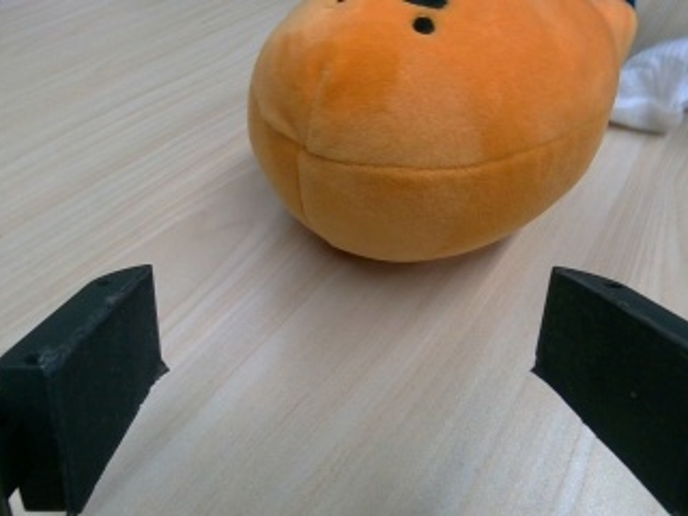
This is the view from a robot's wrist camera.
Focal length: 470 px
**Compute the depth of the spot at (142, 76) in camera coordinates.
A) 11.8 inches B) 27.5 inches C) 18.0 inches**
A

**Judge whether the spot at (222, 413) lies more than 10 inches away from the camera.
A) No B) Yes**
A

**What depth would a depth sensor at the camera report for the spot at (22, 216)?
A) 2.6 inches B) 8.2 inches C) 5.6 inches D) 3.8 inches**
B

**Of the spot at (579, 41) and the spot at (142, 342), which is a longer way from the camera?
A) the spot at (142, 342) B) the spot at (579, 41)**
B

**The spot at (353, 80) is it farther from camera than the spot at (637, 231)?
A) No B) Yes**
A

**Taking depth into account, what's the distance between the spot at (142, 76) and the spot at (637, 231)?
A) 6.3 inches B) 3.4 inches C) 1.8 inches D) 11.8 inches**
D

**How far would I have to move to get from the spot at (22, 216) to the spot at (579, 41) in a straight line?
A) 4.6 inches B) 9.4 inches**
B

